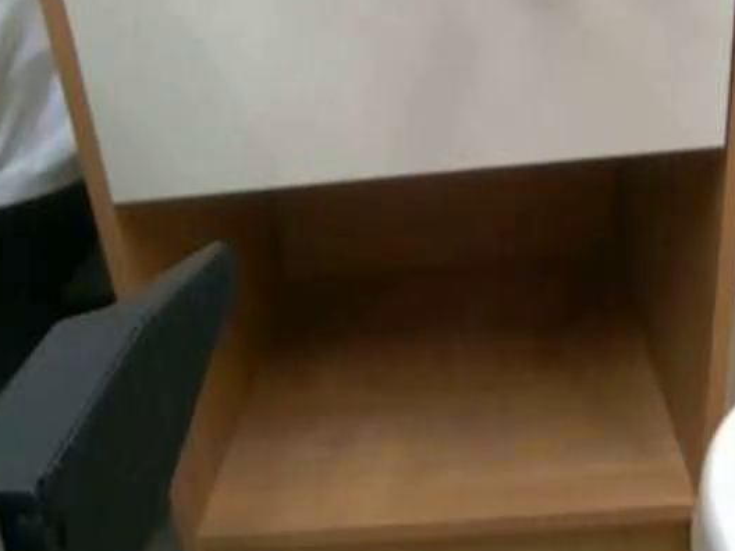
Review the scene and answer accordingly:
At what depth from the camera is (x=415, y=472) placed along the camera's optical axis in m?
0.546

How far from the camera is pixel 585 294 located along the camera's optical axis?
2.196ft

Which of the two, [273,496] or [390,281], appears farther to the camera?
[390,281]

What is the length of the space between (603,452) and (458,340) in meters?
0.175

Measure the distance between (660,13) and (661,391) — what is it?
0.931ft

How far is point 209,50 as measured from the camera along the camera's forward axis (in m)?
0.387

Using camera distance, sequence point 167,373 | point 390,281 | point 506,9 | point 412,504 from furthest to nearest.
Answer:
point 390,281 > point 412,504 > point 506,9 > point 167,373

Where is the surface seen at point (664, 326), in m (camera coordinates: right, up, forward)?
(0.241, -0.031, 0.530)

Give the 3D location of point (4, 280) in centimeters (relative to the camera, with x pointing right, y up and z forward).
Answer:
(-23.2, -0.2, 47.2)

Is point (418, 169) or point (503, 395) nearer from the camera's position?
point (418, 169)

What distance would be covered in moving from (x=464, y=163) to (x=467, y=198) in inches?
13.38

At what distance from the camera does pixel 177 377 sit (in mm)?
108

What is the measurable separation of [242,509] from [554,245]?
1.272 ft

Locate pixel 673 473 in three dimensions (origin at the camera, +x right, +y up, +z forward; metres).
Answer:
(0.229, -0.112, 0.491)

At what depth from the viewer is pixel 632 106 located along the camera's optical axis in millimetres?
368

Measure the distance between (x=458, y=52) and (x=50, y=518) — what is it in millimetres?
323

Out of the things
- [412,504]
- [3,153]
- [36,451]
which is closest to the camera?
[36,451]

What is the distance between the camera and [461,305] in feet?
2.281

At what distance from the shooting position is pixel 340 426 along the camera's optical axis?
59.7cm

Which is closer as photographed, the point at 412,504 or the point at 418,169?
the point at 418,169

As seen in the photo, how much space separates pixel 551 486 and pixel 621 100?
23.9 centimetres

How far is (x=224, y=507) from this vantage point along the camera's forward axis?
55.7 cm

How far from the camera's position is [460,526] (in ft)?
1.661
